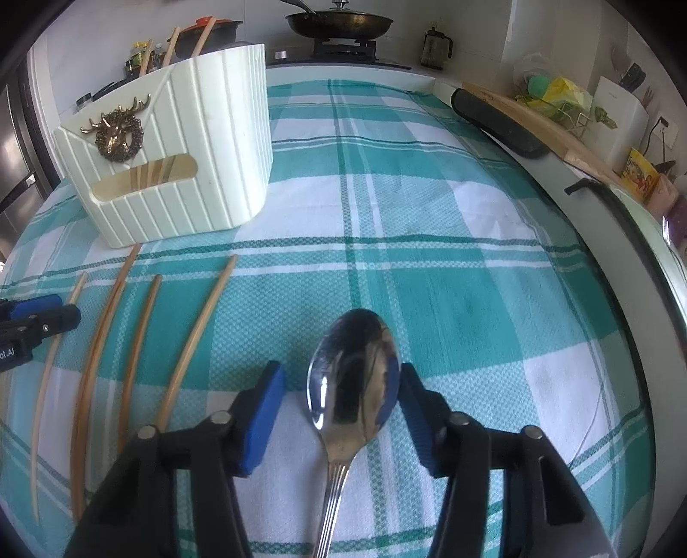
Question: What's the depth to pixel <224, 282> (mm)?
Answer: 146

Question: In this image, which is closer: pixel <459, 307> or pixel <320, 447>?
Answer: pixel <320, 447>

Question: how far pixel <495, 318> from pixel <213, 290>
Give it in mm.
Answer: 171

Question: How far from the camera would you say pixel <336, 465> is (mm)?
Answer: 95

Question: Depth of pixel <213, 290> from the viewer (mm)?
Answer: 142

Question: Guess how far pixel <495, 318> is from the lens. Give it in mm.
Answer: 142

